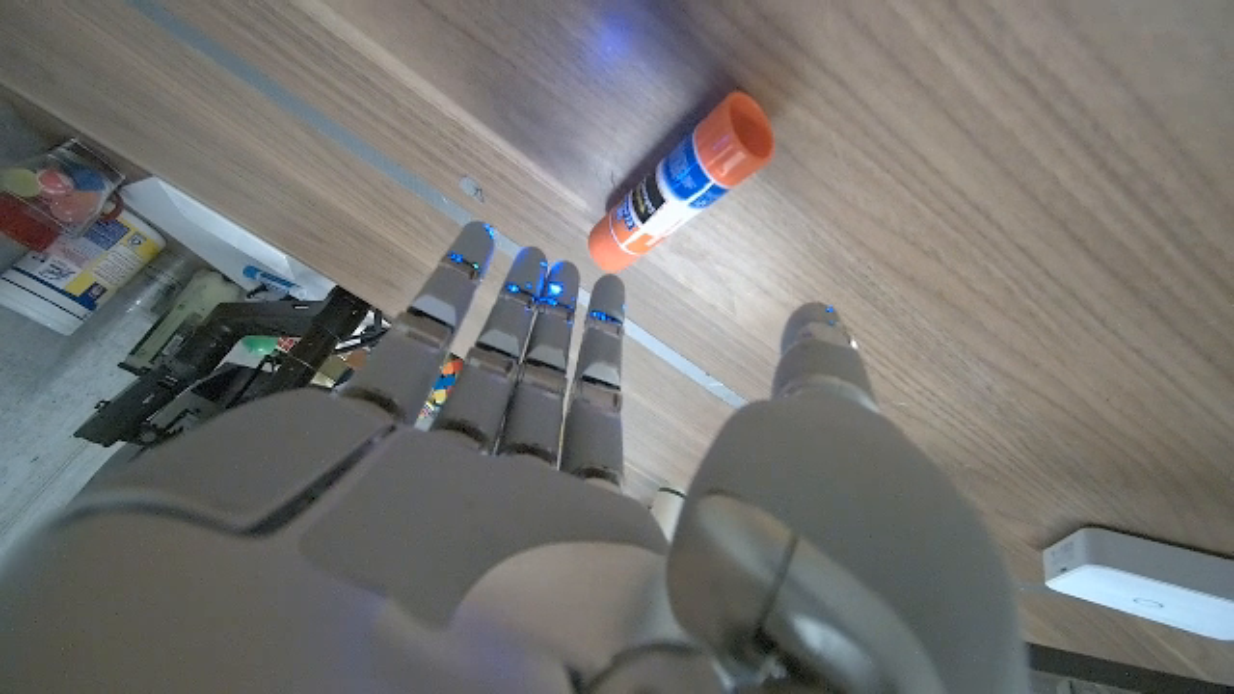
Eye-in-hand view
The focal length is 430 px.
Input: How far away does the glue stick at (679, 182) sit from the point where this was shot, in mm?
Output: About 176 mm from the camera.
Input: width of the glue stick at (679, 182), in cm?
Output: Probably around 2.6 cm.
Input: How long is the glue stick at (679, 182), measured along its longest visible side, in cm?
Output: 10.4 cm end to end.
